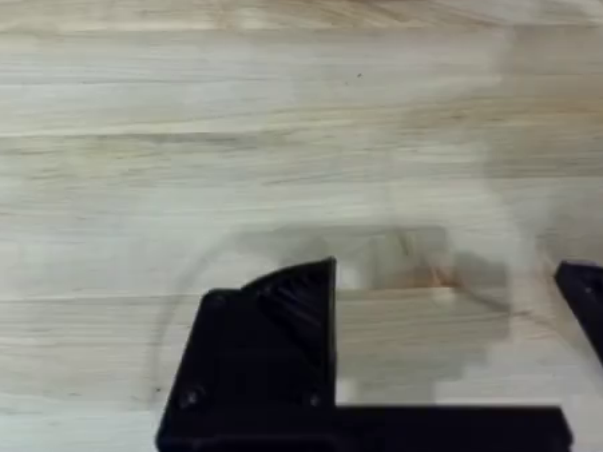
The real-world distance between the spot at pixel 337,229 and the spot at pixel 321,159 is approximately 0.061 m.
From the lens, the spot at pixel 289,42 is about 0.429 m away.
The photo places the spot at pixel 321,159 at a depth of 0.416 m.
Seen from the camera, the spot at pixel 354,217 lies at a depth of 0.409 m.
